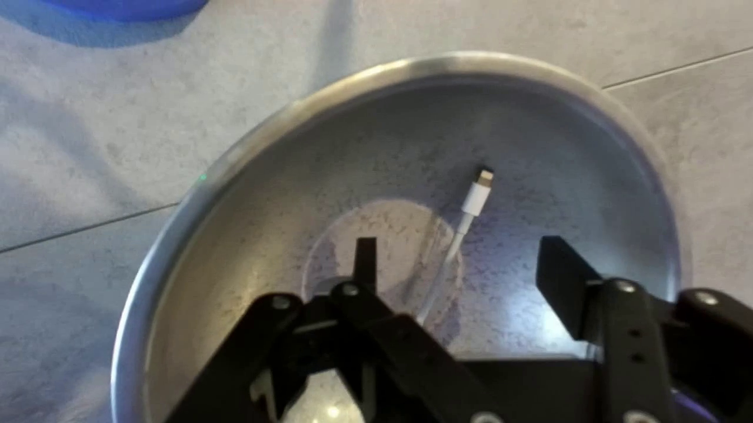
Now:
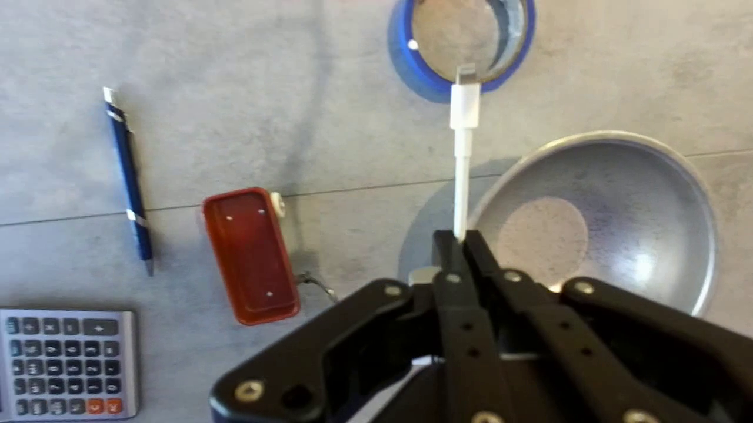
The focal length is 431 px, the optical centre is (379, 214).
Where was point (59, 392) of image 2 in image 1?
out of view
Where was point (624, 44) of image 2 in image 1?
out of view
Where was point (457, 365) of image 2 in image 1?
on the gripper
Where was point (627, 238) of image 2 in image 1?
[526, 246]
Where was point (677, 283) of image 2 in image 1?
hidden
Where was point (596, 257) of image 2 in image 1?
[481, 285]
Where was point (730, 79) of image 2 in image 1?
out of view
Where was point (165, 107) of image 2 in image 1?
out of view
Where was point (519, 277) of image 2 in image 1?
on the gripper
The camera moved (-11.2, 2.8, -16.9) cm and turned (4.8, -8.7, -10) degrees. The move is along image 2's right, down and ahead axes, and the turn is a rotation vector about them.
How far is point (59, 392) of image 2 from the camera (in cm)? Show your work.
In image 1: out of view, so can't triangulate
Estimated depth ~ 35.3 cm
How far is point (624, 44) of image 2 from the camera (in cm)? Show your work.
In image 1: out of view, so can't triangulate
Estimated depth ~ 34.6 cm
